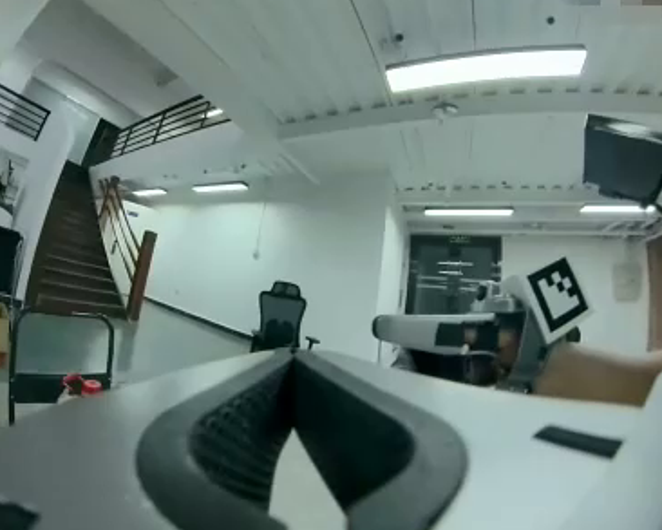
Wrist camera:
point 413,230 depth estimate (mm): 5748
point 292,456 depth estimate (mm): 1746
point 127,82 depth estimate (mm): 5025
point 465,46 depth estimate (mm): 1437
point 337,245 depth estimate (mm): 3633
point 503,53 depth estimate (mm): 1076
